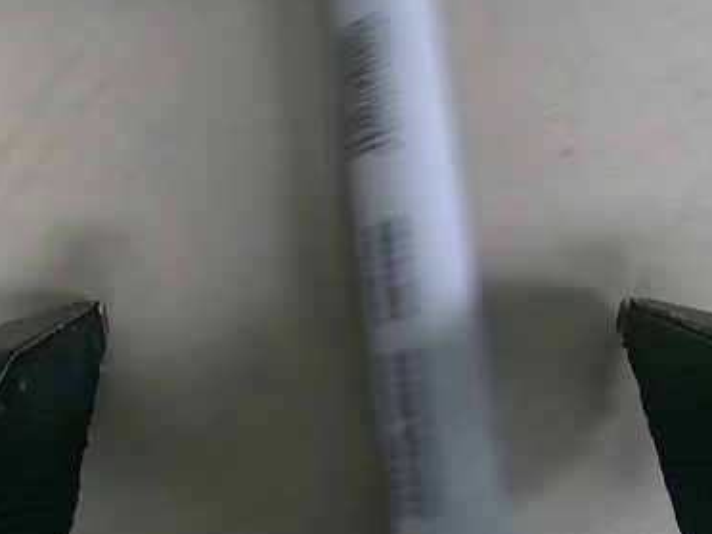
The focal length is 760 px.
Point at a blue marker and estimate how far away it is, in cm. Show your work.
Pixel: (404, 276)
Endpoints: (361, 290), (475, 276)
Size in pixels = sqrt((475 - 361)**2 + (290 - 276)**2) = 115 px
Physical size ~ 1.6 cm
Distance from the camera = focal length * physical size / size in pixels = 760 * 1.6 / 115 = 10.6 cm
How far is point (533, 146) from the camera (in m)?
0.11
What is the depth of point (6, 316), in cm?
10.7
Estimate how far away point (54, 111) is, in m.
0.12
